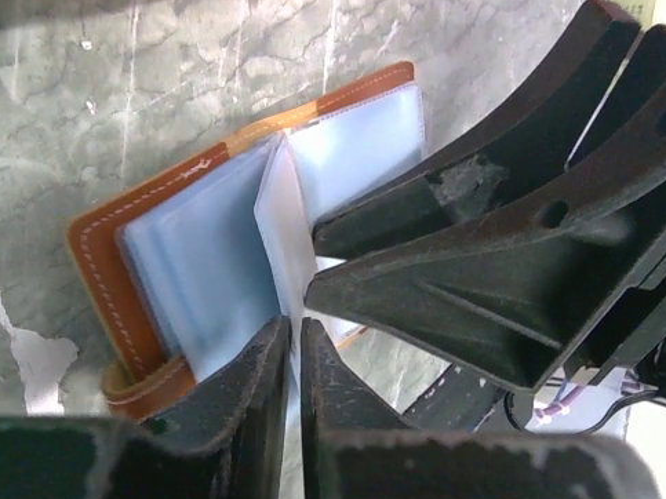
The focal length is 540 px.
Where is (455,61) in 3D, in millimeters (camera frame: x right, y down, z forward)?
(59, -91, 265)

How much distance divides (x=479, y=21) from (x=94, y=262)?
22.5cm

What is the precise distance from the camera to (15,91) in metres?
0.126

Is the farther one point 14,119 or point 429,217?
point 429,217

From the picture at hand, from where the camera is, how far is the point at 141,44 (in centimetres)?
14.7

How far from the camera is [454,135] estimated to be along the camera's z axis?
0.277 meters

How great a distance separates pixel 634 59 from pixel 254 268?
0.419 ft

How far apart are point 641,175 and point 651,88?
4.4 centimetres

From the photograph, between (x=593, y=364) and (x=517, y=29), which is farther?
(x=517, y=29)

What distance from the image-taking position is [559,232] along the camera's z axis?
5.41 inches

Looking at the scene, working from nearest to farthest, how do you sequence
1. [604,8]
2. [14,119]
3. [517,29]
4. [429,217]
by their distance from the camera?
[14,119]
[604,8]
[429,217]
[517,29]

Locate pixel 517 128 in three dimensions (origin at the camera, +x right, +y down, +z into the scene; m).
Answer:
(0.058, -0.038, 0.172)

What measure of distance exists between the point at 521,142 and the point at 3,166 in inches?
5.83

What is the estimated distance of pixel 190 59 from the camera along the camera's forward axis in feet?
0.522

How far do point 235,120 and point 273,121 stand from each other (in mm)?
14

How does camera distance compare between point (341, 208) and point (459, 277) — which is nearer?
point (459, 277)

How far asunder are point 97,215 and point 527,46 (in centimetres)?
27.4

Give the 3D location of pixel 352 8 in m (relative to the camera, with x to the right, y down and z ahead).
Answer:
(0.007, -0.090, 0.205)

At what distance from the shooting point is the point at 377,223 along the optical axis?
0.192 metres

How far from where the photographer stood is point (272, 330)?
129 mm

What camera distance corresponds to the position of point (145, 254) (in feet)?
0.464

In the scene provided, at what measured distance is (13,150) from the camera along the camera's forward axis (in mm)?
128

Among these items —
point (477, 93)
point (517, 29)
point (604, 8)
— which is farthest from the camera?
point (517, 29)
